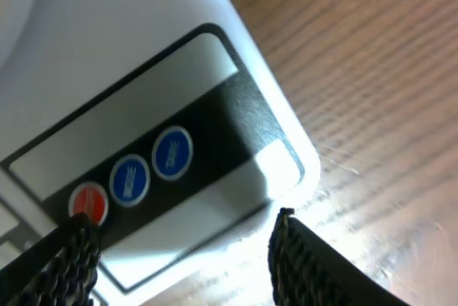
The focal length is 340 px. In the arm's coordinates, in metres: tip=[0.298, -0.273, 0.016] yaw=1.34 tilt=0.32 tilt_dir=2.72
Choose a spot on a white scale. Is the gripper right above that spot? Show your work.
White scale: pixel (135, 73)
Spot straight below the gripper: (184, 230)
Gap right in the picture ~ -0.013 m
Gap up in the picture ~ 0.045 m
Picture right, in the arm's axes = (cos(yaw), sin(yaw)) = (cos(1.34), sin(1.34)) = (0.229, 0.973)
Picture up, in the arm's axes = (-sin(yaw), cos(yaw)) = (-0.973, 0.229)
Move = gap right * picture right + gap up * picture up = -0.013 * (0.229, 0.973) + 0.045 * (-0.973, 0.229) = (-0.047, -0.002) m
Target = tip + move = (0.298, -0.273) + (-0.047, -0.002) = (0.251, -0.275) m
Length of the move = sqrt((-0.047)**2 + (-0.002)**2) = 0.047 m
Lined up (within 0.02 m)? 0.047 >= 0.02, so no
